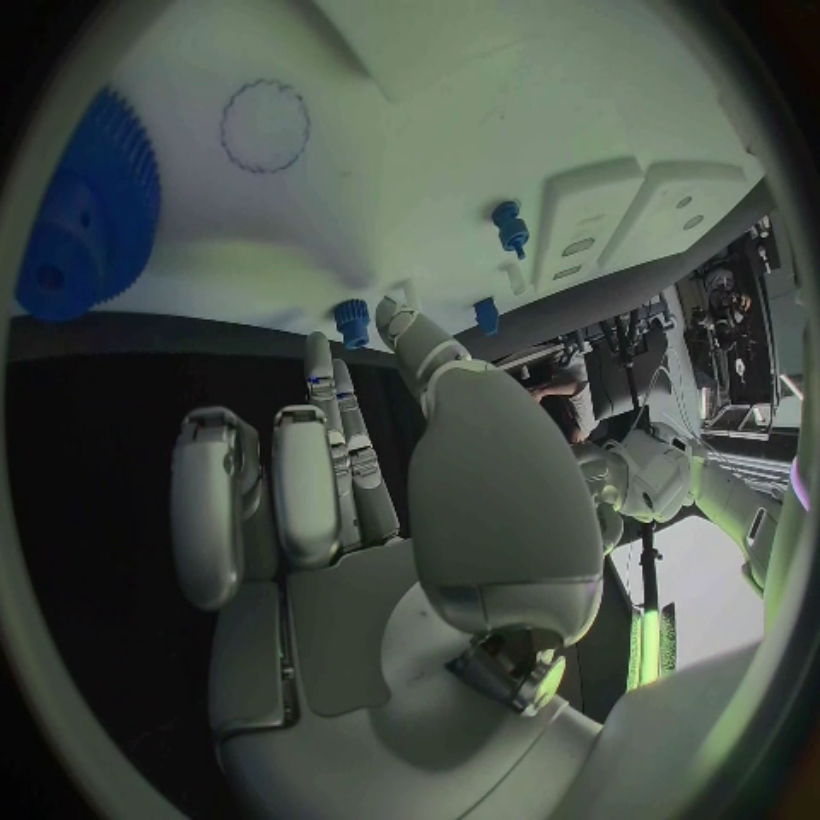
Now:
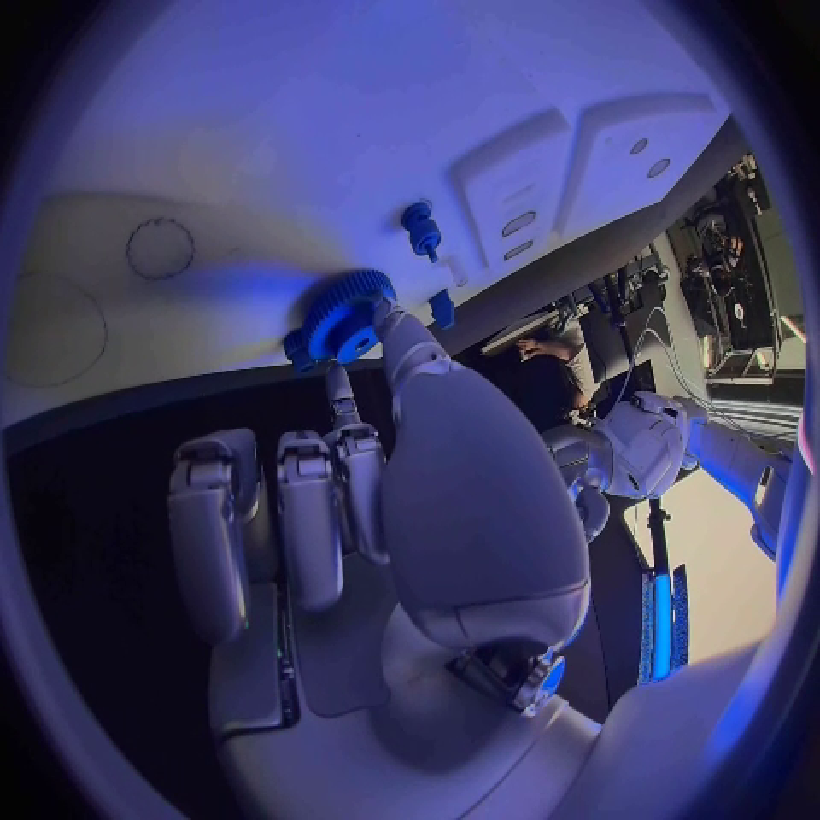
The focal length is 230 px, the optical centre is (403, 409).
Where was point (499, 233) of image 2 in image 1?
[561, 251]
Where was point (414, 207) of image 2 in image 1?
[508, 204]
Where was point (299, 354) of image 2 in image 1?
[350, 327]
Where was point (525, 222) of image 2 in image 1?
[583, 247]
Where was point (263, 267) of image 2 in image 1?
[360, 210]
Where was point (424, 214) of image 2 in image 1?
[515, 213]
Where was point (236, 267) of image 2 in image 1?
[335, 197]
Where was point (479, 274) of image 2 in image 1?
[530, 287]
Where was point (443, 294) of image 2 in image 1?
[489, 301]
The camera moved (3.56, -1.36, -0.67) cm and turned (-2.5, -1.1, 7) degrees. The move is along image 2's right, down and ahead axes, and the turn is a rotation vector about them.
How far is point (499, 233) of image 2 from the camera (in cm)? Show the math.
Same point in image 1: (561, 251)
Lens distortion: too large to triangulate
Depth: about 11.6 cm
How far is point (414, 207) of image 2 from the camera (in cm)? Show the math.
Same point in image 1: (508, 204)
Lens distortion: too large to triangulate
Depth: about 8.6 cm
